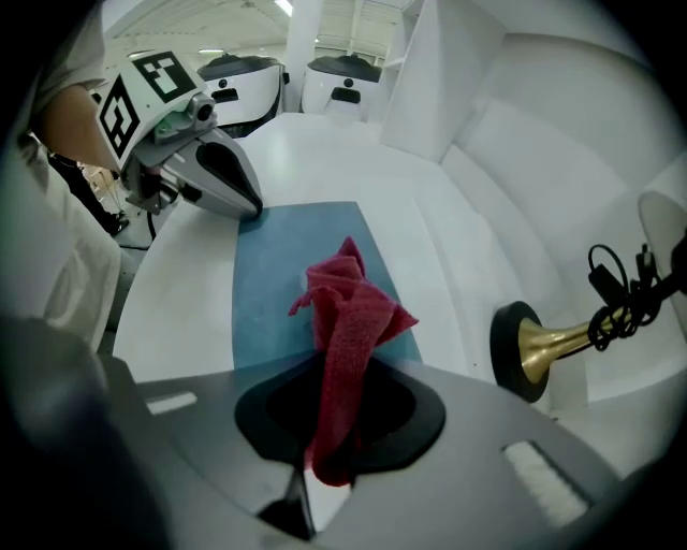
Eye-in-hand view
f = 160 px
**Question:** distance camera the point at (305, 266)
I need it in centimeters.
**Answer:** The camera is separated from the point at (305, 266) by 15.1cm.

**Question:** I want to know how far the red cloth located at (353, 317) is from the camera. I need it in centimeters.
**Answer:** The camera sees the red cloth located at (353, 317) at a depth of 8.6cm.

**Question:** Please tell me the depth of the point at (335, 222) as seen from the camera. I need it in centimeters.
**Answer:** The point at (335, 222) appears at a camera distance of 18.8cm.

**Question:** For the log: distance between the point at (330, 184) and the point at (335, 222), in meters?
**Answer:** The distance separating the point at (330, 184) and the point at (335, 222) is roughly 0.093m.

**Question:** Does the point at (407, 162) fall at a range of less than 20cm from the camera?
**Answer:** No.

